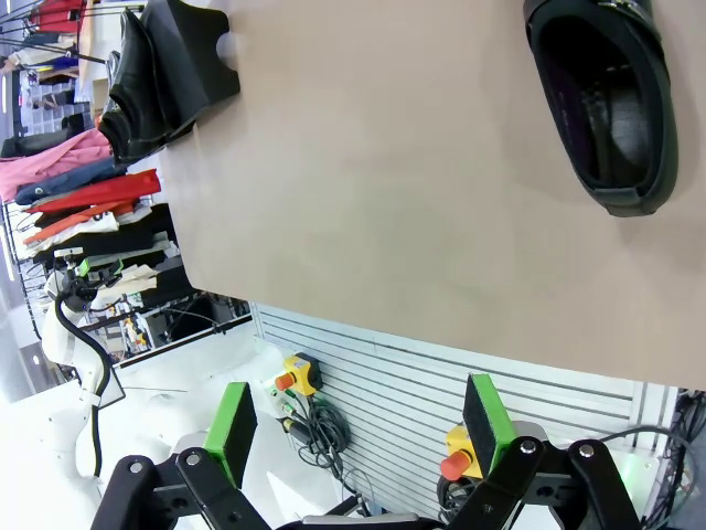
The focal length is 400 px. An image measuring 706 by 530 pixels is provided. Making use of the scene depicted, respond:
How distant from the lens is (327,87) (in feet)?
1.48

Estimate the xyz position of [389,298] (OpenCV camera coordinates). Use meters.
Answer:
(0.043, 0.032, 0.480)

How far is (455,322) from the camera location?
0.42m

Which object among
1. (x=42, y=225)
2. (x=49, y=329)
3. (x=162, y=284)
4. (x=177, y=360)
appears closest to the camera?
(x=49, y=329)

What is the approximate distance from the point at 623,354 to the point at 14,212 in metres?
2.52

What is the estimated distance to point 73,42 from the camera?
8.782 ft

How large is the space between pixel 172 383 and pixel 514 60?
1252mm

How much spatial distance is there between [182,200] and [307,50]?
628 mm

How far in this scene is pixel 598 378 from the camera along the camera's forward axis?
430 millimetres

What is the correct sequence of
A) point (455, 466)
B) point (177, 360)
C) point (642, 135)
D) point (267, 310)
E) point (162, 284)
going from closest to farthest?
1. point (642, 135)
2. point (455, 466)
3. point (267, 310)
4. point (177, 360)
5. point (162, 284)

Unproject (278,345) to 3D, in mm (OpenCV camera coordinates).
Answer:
(-207, 202, 1078)

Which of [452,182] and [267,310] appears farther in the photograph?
[267,310]

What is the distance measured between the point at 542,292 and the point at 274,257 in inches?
17.79

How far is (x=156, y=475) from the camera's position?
0.09 metres

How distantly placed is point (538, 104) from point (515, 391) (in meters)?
0.41

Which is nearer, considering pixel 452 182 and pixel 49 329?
pixel 452 182

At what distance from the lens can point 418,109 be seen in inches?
14.48

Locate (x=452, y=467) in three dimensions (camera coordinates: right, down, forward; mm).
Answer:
(148, 292, 538)

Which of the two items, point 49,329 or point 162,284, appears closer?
point 49,329

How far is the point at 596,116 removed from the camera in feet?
0.71

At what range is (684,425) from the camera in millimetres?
352

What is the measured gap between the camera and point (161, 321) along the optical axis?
3358mm

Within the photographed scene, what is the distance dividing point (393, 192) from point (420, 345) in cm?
32.1
